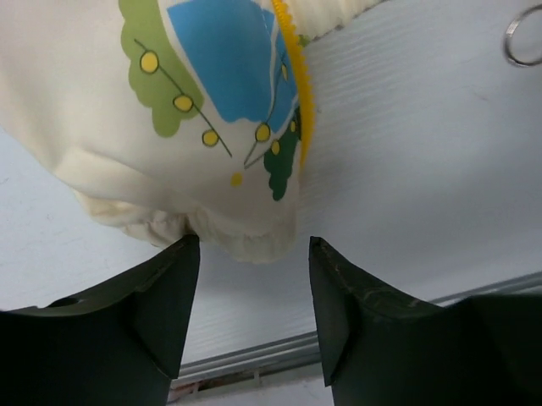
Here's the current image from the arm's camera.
Tell me by how much the spot at pixel (x=325, y=389) is farther from the camera than the spot at pixel (x=19, y=168). Give it in inches. Leave out the unit.
3.3
camera to the spot at pixel (x=428, y=290) distance pls
Give it in inches. Leave out the unit.
7.6
Estimate the distance from the camera to the spot at pixel (x=145, y=304). Give it in inches. Leave out the unit.
3.4
The spot at pixel (x=145, y=304) is how far from the spot at pixel (x=428, y=290)? Give it in inches. Leave out the unit.
6.6
